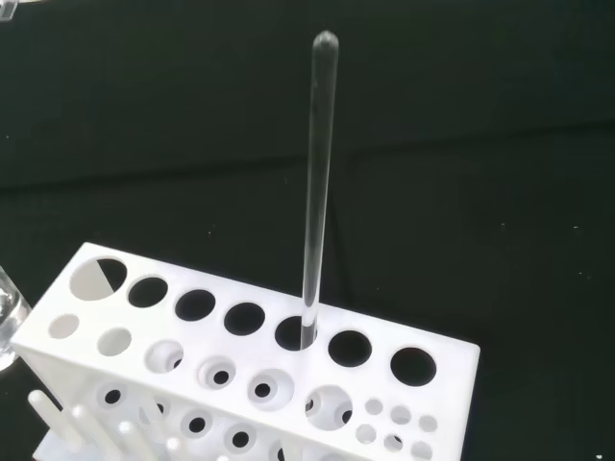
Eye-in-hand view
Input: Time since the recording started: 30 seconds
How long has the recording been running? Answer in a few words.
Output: 30 seconds
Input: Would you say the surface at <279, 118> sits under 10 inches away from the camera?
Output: No.
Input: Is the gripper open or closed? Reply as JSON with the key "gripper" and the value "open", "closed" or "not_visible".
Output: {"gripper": "not_visible"}
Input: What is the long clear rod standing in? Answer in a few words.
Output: a hole in the white rack
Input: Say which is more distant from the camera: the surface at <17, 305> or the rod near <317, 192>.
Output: The surface at <17, 305>.
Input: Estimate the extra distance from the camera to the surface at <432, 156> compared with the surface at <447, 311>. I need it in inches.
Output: 4.1 inches.
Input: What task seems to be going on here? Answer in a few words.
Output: handling labware at a rack
